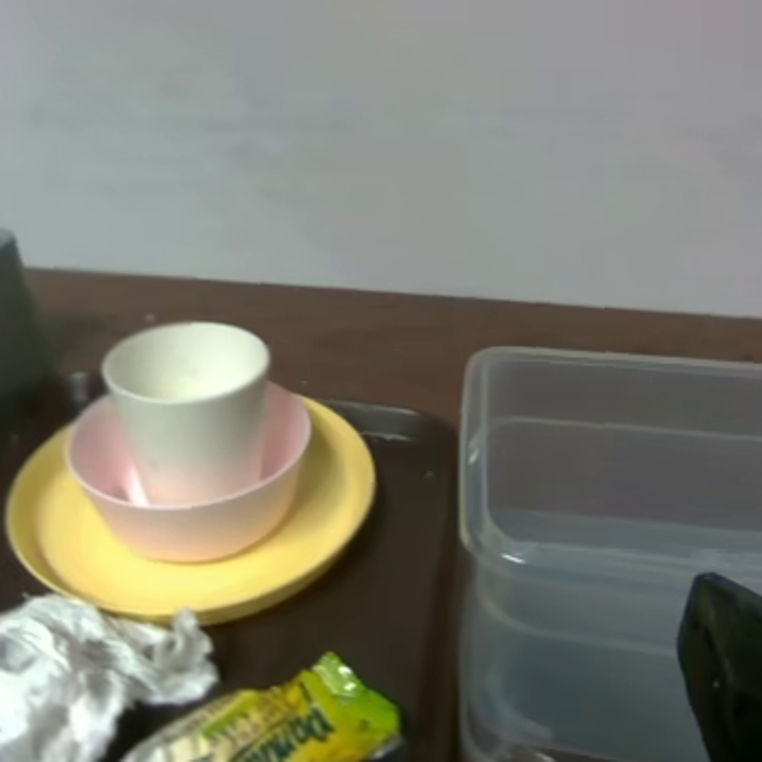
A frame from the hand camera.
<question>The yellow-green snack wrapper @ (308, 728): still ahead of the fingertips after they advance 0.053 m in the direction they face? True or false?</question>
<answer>true</answer>
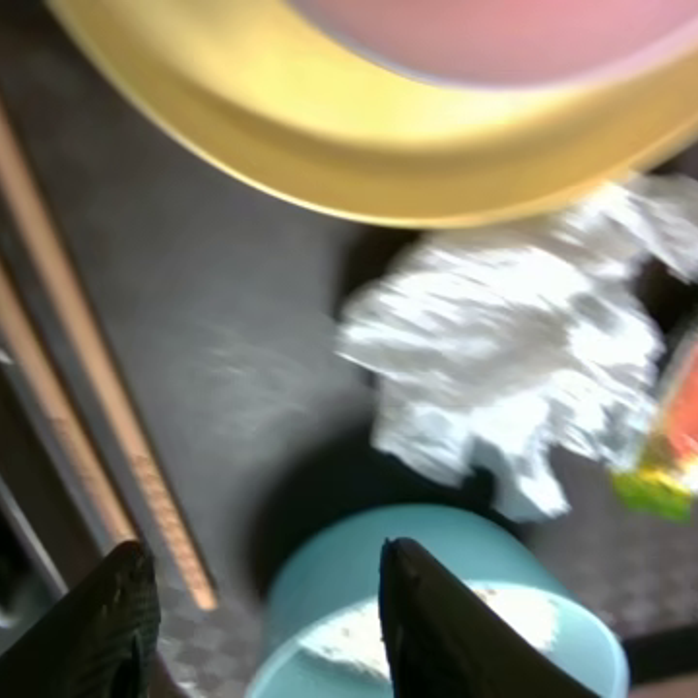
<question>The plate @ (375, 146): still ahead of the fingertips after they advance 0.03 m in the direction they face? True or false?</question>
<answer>true</answer>
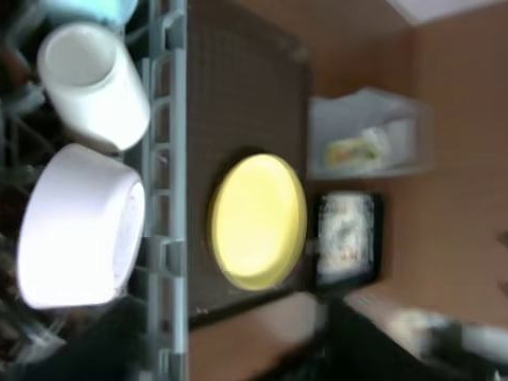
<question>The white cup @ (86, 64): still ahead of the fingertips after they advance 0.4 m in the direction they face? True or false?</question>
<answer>false</answer>
